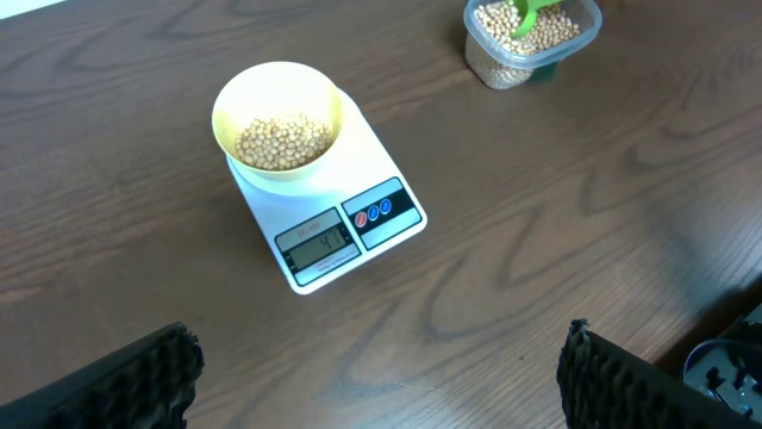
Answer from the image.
I need the approach-axis distance from the fingertips to the white scale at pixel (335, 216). Report lengths in inches. Round it. approx. 11 inches
How far left or right of the fingertips is the white scale in inches? Round it. left: 2 inches
Which way is the display from the gripper, left or right? left
Does the pale yellow bowl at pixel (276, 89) appear on the right-hand side relative to the gripper? no
How far to go forward till I'm level with the pale yellow bowl in inches? Round it. approx. 13 inches
Would the hand remain short of the display following a 17 inches forward move along its axis? no
